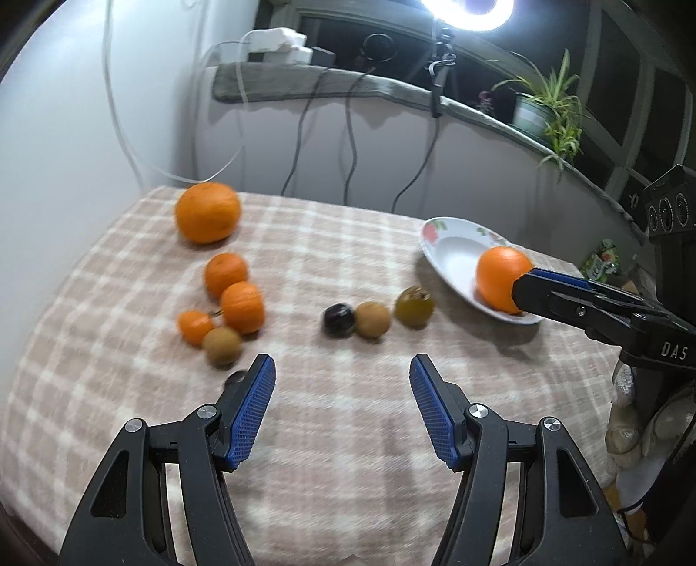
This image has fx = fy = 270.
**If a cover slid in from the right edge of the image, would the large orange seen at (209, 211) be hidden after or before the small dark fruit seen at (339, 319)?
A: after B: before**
A

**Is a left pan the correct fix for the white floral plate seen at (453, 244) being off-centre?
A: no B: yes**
A

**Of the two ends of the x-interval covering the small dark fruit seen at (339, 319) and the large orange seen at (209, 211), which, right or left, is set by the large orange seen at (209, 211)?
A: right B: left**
B

